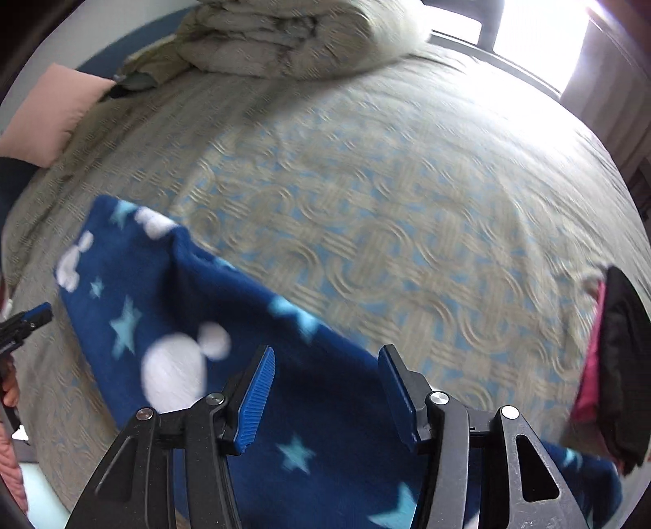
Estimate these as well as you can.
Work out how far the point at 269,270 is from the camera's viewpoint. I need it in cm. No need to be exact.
21
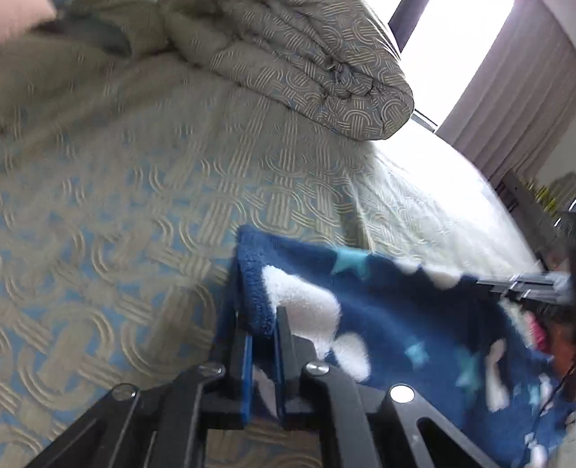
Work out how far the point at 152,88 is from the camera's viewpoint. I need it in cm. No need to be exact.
40
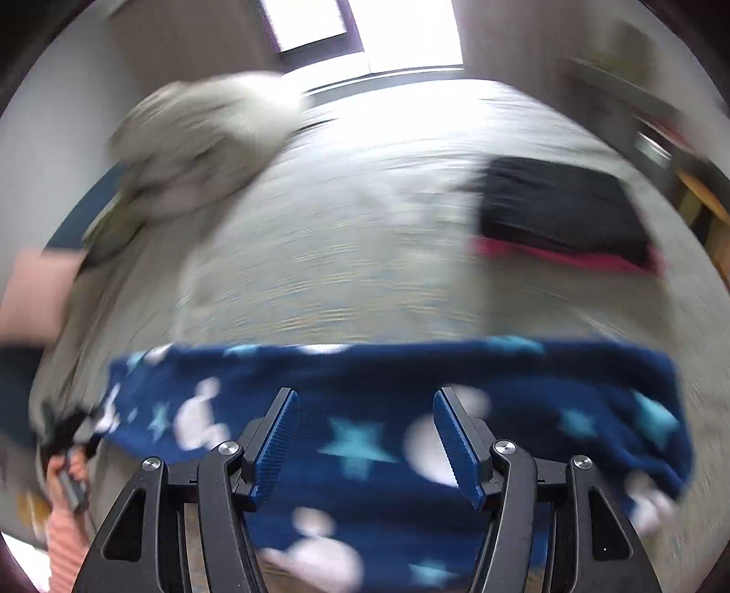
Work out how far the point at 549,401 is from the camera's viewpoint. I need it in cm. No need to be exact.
20
